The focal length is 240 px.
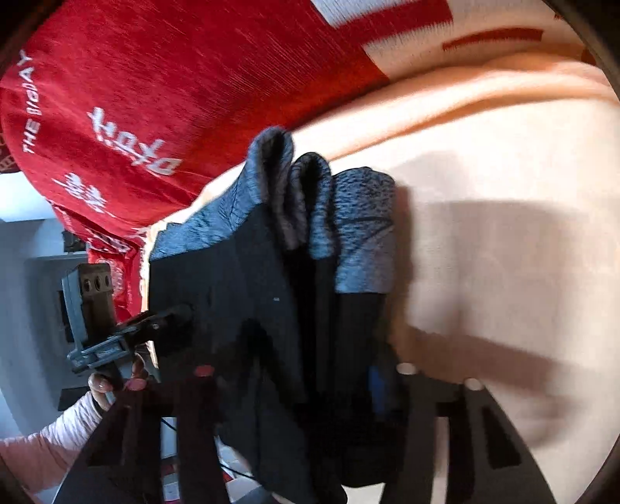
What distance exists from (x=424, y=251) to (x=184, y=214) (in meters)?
0.38

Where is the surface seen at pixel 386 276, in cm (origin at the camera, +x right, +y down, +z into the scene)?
(3.4, 0.5, 9.7)

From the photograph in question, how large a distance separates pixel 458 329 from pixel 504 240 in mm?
49

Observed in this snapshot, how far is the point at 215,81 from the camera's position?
0.10 meters

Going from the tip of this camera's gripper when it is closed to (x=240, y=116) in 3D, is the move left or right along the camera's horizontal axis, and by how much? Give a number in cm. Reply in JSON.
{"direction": "left", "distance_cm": 4.8}

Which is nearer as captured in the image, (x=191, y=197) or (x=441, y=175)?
(x=441, y=175)

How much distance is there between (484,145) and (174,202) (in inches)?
16.29

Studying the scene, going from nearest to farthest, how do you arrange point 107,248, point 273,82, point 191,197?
point 273,82, point 191,197, point 107,248

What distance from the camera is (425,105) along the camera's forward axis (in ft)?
0.33

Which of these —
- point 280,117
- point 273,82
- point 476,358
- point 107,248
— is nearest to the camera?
point 476,358

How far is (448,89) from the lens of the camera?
8.7 centimetres

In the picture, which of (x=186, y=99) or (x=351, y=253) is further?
(x=186, y=99)

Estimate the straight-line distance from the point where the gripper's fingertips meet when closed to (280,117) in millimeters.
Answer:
143

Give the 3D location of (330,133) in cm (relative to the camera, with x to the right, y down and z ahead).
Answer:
(1.8, -9.0, 14.8)

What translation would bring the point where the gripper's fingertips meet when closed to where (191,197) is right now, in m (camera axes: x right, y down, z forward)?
(-0.176, -0.137, 0.198)

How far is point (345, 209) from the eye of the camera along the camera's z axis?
0.10 meters

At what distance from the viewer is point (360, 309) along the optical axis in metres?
0.10

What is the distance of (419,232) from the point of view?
0.368 ft

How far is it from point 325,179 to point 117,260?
1.65m

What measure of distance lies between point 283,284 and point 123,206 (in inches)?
18.50

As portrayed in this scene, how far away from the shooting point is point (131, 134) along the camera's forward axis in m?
0.16

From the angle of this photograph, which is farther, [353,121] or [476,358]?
[353,121]

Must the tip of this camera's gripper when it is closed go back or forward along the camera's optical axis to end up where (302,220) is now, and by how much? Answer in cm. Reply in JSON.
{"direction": "back", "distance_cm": 3.1}

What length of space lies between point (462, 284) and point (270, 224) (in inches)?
3.69

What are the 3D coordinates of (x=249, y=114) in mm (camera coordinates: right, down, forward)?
(-39, -106, 143)

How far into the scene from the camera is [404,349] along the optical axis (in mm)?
118

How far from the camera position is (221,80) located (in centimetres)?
10.5
